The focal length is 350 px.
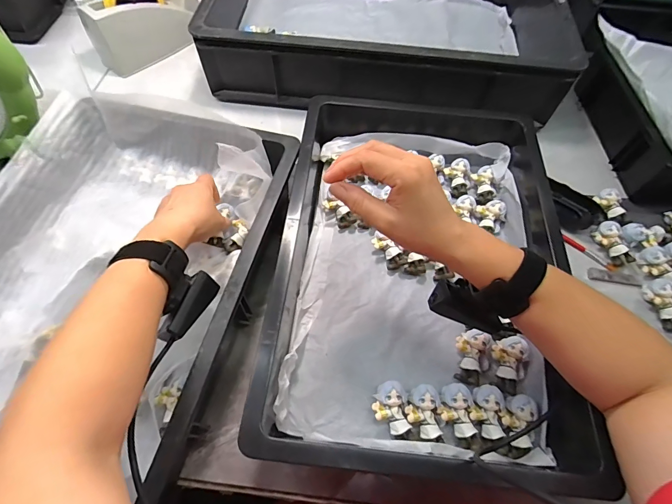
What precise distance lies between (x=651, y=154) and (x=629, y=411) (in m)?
0.357

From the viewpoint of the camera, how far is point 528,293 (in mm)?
296

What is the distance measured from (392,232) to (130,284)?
0.681 feet

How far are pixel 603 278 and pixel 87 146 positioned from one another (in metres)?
0.685

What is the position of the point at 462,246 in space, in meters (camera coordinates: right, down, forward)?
(0.107, -0.004, 0.298)

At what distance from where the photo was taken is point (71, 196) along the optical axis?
0.446 meters

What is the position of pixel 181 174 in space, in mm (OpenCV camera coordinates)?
(-213, -107, 491)

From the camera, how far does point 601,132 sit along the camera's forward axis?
1.810 ft

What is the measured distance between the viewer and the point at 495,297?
30.5 centimetres

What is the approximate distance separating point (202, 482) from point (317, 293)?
22.5 cm

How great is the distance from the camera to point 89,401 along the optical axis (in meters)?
0.213

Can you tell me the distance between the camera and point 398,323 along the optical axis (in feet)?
1.410

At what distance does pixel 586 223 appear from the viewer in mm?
478

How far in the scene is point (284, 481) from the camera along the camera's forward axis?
0.356m

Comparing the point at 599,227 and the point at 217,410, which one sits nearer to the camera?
the point at 217,410

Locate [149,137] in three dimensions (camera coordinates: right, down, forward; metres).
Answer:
(-0.247, -0.151, 0.472)

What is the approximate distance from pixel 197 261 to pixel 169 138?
17.2cm

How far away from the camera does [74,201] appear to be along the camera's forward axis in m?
0.441

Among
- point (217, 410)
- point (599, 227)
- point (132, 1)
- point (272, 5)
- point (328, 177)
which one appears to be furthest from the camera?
point (272, 5)

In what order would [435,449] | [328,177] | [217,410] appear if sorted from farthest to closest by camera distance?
[217,410] → [435,449] → [328,177]

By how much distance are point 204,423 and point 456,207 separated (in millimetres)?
408

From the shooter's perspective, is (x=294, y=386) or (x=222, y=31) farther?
(x=222, y=31)

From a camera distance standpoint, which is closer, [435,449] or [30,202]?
[435,449]
